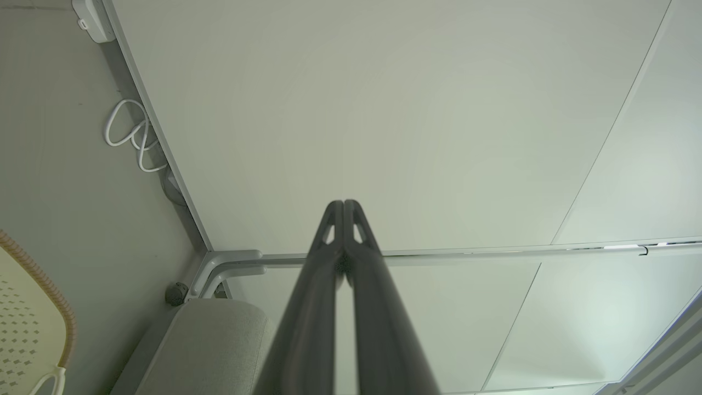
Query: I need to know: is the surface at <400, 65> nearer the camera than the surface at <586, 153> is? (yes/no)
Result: Yes
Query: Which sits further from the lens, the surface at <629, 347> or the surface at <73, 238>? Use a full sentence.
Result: Of the two, the surface at <73, 238> and the surface at <629, 347>, the farther is the surface at <629, 347>.
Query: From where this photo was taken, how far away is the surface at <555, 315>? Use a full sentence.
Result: From the lens, the surface at <555, 315> is about 42.7 inches away.
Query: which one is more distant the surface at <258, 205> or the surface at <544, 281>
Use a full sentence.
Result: Of the surface at <258, 205> and the surface at <544, 281>, the one sitting further away is the surface at <544, 281>.
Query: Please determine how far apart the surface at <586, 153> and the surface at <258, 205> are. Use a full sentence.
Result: The straight-line distance between the surface at <586, 153> and the surface at <258, 205> is 37.1 inches.
